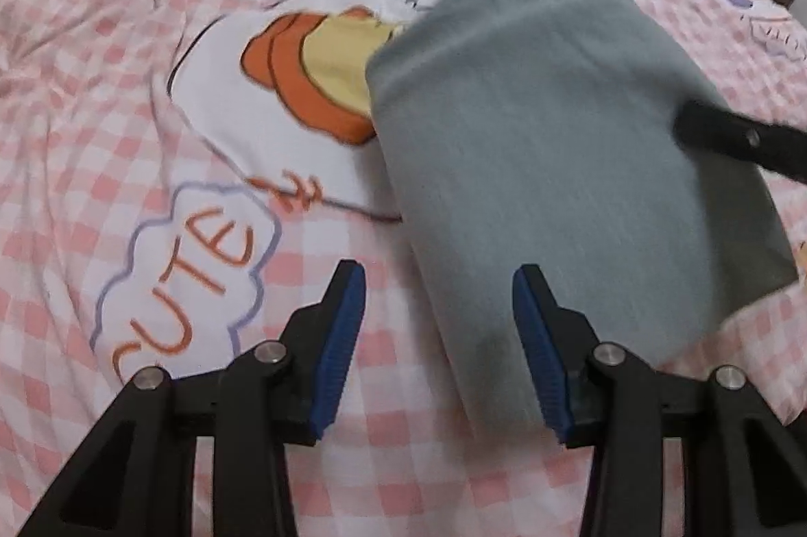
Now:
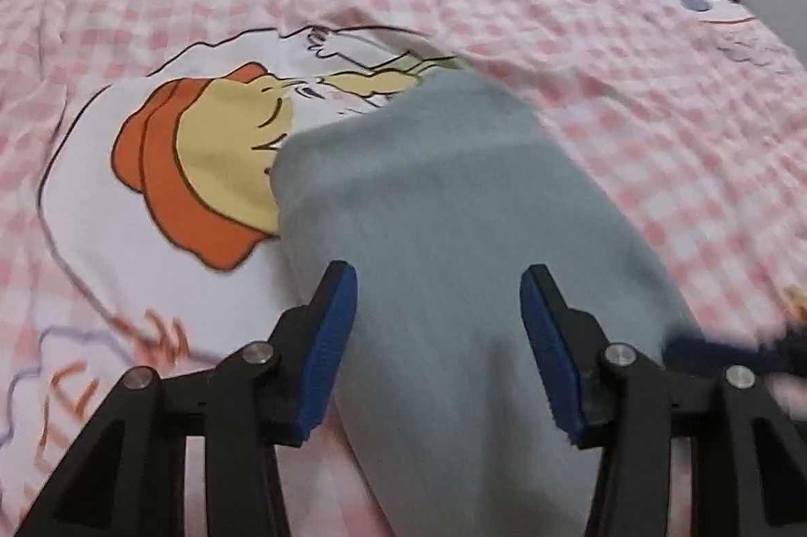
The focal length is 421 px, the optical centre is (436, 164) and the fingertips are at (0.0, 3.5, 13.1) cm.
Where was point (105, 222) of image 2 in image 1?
[237, 109]
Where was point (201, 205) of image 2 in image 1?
[329, 101]
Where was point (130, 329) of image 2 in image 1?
[266, 185]
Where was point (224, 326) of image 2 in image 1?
[356, 183]
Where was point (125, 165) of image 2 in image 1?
[256, 69]
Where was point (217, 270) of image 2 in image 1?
[349, 144]
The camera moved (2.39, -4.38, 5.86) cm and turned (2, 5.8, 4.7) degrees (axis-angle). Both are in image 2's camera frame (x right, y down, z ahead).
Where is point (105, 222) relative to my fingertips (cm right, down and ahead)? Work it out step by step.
Same point in image 1: (237, 109)
Lens distortion: too large to triangulate
Depth by eye: about 16.4 cm
Right of the camera: about -16.9 cm
Down from the camera: about 2.9 cm
Offset = (right, down, depth) - fingertips = (-16.9, 2.9, 16.4) - (0.0, 3.5, 13.1) = (-16.9, -0.6, 3.3) cm
Between the fingers? no
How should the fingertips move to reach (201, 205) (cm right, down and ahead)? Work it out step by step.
Same point in image 1: (329, 101)
Lens distortion: too large to triangulate
Depth by eye: about 18.6 cm
Right of the camera: about -11.7 cm
Down from the camera: about 2.0 cm
Offset = (right, down, depth) - fingertips = (-11.7, 2.0, 18.6) - (0.0, 3.5, 13.1) = (-11.7, -1.5, 5.5) cm
Between the fingers? no
